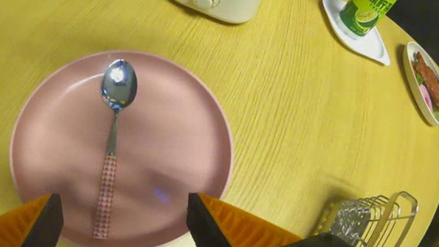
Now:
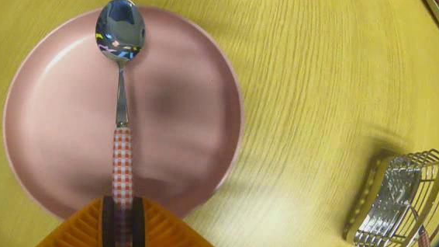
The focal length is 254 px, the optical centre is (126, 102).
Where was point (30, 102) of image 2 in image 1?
[38, 120]
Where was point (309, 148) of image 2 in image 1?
[276, 190]
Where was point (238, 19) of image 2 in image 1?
[235, 76]
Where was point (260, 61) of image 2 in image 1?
[247, 115]
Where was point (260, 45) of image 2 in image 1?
[250, 101]
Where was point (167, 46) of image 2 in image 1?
[174, 91]
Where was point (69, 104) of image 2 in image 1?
[76, 128]
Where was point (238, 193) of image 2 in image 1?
hidden
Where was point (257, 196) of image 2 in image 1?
hidden
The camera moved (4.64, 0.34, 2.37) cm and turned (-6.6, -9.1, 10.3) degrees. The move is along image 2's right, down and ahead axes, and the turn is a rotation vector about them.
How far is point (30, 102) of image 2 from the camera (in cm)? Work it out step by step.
Same point in image 1: (38, 120)
Lens distortion: too large to triangulate
Depth by eye ≈ 23.6 cm
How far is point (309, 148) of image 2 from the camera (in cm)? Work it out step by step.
Same point in image 1: (276, 190)
Lens distortion: too large to triangulate
Depth by eye ≈ 17.0 cm
